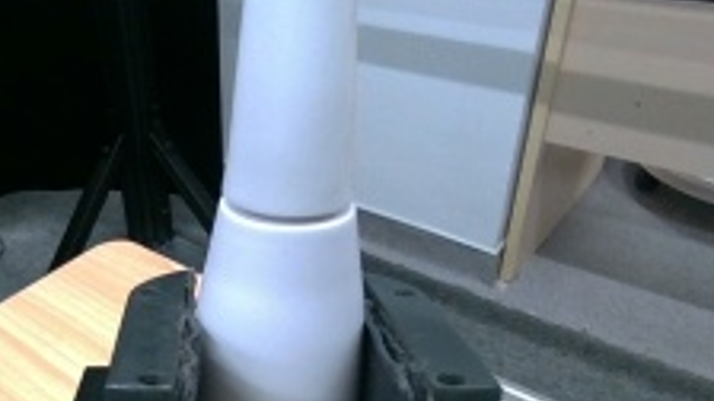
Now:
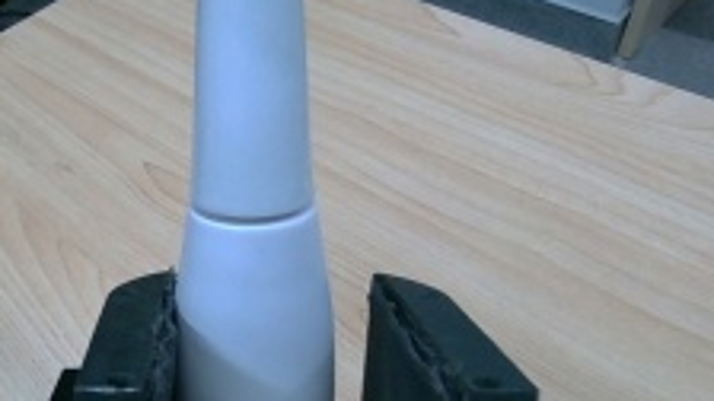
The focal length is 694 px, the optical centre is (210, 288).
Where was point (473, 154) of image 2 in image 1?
out of view
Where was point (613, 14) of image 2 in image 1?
[491, 246]
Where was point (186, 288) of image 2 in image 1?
moved
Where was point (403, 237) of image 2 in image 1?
out of view
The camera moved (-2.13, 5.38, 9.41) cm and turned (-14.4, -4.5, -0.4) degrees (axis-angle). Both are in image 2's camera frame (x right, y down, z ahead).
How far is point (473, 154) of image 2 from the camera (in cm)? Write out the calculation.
Same point in image 1: out of view, so can't triangulate
Depth by eye ≈ 29.3 cm
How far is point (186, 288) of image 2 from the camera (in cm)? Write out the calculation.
Same point in image 1: it moved, so can't triangulate
Depth by eye ≈ 9.1 cm
